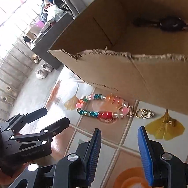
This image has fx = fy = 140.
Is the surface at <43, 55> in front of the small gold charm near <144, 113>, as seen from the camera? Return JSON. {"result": false}
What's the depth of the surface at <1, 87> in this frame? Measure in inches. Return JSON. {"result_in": 83.2}
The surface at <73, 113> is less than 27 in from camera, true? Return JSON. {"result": true}
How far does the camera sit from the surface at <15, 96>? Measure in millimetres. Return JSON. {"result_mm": 2342}
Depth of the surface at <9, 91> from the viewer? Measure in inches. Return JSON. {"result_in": 87.8}
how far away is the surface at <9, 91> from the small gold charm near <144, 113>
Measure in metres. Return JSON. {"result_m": 2.659}
